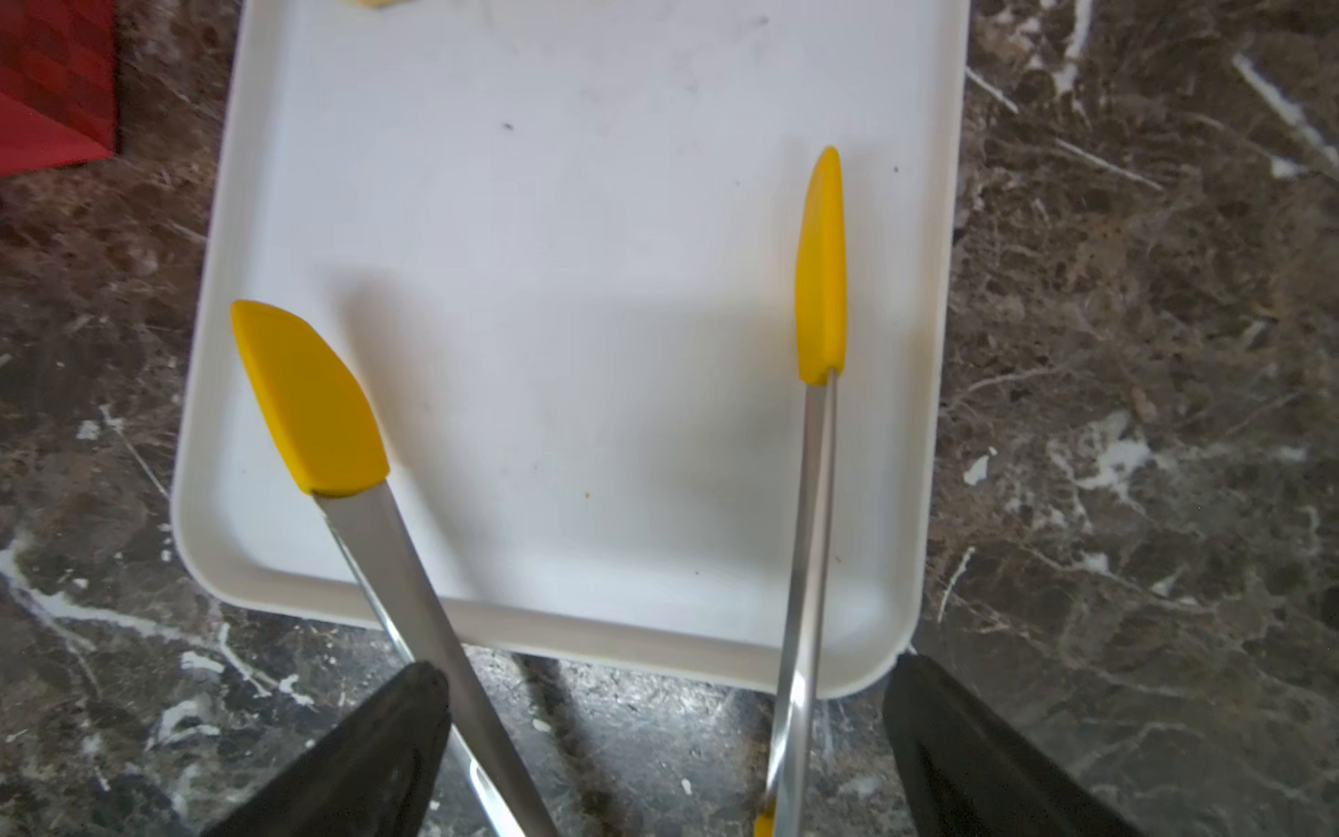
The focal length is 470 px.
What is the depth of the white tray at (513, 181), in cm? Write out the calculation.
True span ≈ 28.7 cm
Opposite edges: (201, 289), (940, 351)
Apparent span = √((940 - 201)² + (351 - 289)²) = 742 px
Depth = focal length × true span / apparent span = 470 × 28.7 / 742 = 18.2 cm
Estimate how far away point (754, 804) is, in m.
0.167
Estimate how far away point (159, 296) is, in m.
0.193
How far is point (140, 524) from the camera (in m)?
0.189
